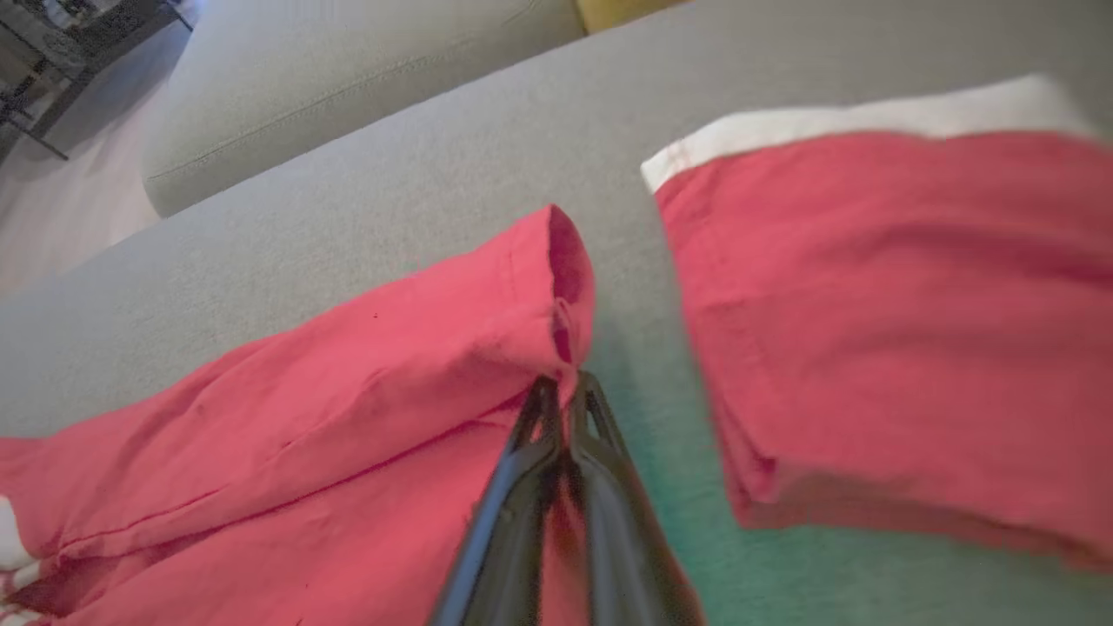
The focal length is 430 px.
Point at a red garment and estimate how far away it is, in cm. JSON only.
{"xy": [894, 257], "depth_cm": 12.8}
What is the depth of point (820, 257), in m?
0.135
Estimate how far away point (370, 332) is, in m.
0.158
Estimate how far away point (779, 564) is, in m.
0.139
